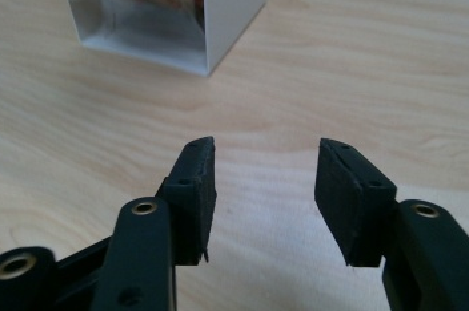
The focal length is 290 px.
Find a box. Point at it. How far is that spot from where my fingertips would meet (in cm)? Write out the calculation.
Where the fingertips would meet: at (264, 168), depth ≈ 11.2 cm
Box: at (147, 31), depth ≈ 27.0 cm
Forward = object depth − fingertip depth = 27.0 − 11.2 = 15.8 cm
Right of the fingertips ≈ -9.7 cm
Down from the fingertips ≈ -11.9 cm
Total distance = √(forward² + right² + down²) = √(15.8² + (-9.7)² + (-11.9)²) = 22.0 cm
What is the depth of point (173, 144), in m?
0.191
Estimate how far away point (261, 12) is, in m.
0.284
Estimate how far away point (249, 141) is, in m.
0.189
